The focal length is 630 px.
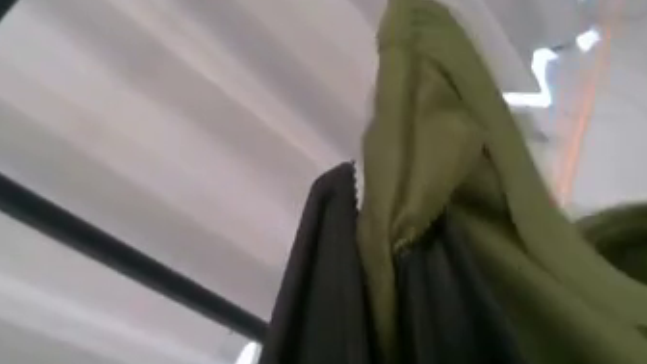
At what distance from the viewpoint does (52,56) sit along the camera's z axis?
1.013 meters

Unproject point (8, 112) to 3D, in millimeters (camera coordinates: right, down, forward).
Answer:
(-517, -114, 1019)

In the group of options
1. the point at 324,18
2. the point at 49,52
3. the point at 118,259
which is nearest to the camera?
the point at 118,259

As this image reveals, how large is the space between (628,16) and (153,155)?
3.617 feet

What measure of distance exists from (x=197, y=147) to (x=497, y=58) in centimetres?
69.4

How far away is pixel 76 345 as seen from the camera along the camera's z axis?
1.295 meters

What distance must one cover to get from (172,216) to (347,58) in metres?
0.488

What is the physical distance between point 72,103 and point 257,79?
345 millimetres

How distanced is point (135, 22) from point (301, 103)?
375 millimetres

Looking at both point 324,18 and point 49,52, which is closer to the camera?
point 49,52

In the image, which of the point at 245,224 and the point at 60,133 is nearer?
the point at 60,133

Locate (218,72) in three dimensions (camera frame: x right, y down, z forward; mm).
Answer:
(-196, -205, 1178)

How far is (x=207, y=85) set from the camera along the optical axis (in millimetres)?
1185

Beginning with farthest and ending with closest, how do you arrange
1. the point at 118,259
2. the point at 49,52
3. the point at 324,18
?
the point at 324,18
the point at 49,52
the point at 118,259

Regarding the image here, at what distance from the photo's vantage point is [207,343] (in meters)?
1.476

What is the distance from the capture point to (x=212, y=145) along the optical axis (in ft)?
4.120

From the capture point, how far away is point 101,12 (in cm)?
102.0

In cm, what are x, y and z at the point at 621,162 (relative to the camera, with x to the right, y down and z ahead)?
(60.6, -3.8, 128.3)

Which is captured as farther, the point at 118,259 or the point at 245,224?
the point at 245,224

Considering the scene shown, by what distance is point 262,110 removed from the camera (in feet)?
4.159

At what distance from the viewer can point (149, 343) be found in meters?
1.390

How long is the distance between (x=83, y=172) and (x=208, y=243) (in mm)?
333

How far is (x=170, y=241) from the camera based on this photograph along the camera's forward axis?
1307 millimetres
